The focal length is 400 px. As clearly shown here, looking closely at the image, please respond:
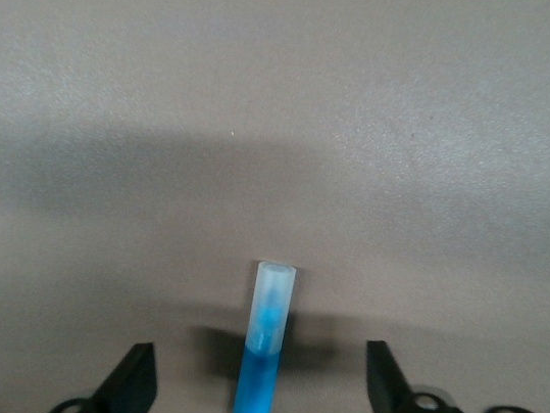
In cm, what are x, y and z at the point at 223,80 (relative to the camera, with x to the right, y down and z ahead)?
(-2.0, -5.0, 15.6)

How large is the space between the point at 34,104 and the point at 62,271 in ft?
0.225

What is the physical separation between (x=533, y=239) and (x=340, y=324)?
0.087 meters

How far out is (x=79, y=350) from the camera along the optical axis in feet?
0.563

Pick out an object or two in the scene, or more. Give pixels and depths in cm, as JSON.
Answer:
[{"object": "blue marker", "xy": [262, 361], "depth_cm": 15.9}]

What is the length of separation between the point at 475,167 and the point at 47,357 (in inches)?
7.78

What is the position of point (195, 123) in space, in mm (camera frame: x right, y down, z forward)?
(-32, -33, 158)

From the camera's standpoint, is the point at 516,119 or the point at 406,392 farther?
the point at 516,119

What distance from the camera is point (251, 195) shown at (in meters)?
0.161

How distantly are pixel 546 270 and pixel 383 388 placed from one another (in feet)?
0.308

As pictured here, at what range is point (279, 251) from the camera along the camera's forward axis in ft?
0.536

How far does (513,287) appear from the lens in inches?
6.35

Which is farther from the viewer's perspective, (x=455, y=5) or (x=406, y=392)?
(x=455, y=5)

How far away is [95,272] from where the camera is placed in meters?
0.167

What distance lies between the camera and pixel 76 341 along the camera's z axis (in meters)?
0.171

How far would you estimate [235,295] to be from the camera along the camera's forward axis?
0.546 ft

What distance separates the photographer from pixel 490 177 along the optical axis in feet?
0.513
